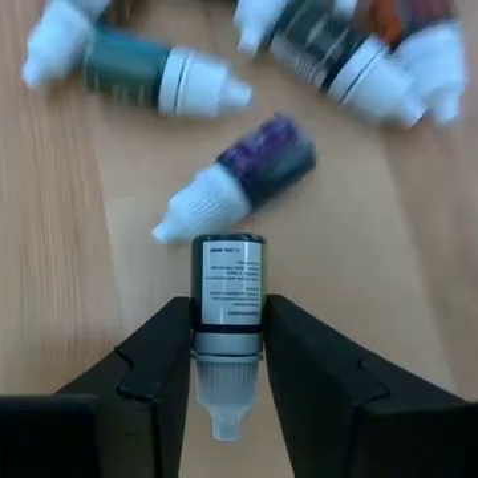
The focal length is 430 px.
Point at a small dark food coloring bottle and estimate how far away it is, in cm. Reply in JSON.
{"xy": [229, 254], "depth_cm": 10.0}
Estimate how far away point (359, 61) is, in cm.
11.8
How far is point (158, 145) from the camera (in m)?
0.134
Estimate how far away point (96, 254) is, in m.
0.130
